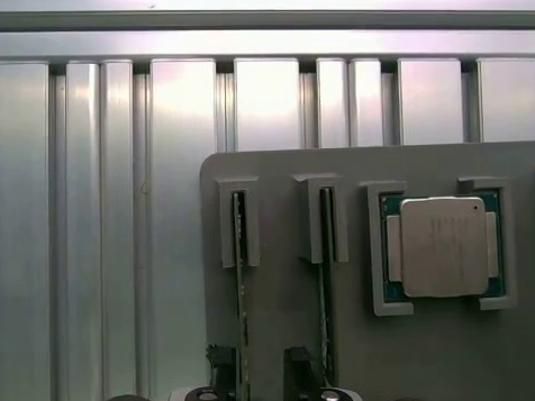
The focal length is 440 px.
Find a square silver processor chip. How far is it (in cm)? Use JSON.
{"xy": [443, 228], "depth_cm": 19.0}
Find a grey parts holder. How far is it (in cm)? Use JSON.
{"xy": [478, 363], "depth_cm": 20.2}
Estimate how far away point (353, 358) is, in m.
0.199
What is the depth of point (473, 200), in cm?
19.1
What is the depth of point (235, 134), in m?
0.210
